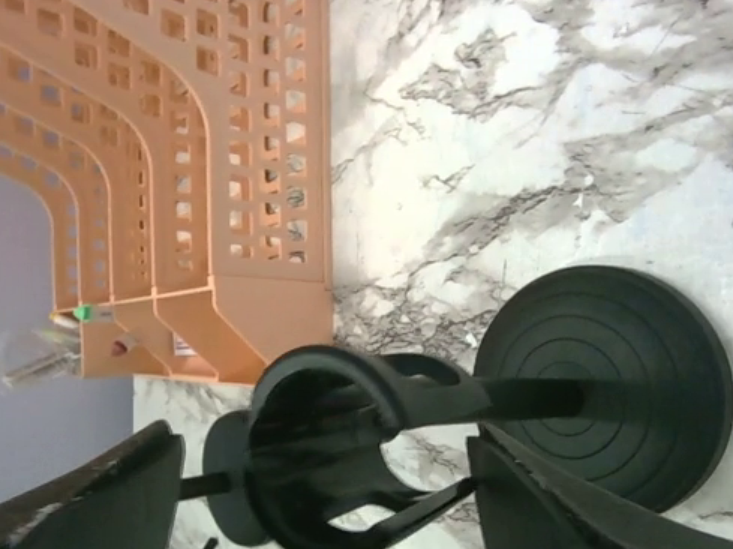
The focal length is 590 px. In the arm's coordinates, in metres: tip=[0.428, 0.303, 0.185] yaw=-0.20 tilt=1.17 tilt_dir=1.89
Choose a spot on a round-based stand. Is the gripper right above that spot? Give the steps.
Round-based stand: at (613, 329)
Where the gripper would land: (377, 435)
Error right in the picture ≈ 0.008 m
Error up in the picture ≈ 0.036 m
Picture right, in the arm's axes = (cos(yaw), sin(yaw)) = (cos(-0.20), sin(-0.20)) = (0.980, -0.199)
Picture up, in the arm's axes = (-sin(yaw), cos(yaw)) = (0.199, 0.980)
Move = error right × picture right + error up × picture up = 0.008 × (0.980, -0.199) + 0.036 × (0.199, 0.980) = (0.015, 0.034) m
Target = tip + move = (0.428, 0.303) + (0.015, 0.034) = (0.443, 0.337) m
Distance to move = √(0.015² + 0.034²) = 0.037 m
Lined up (within 0.02 m)? 0.037 ≥ 0.02, so no
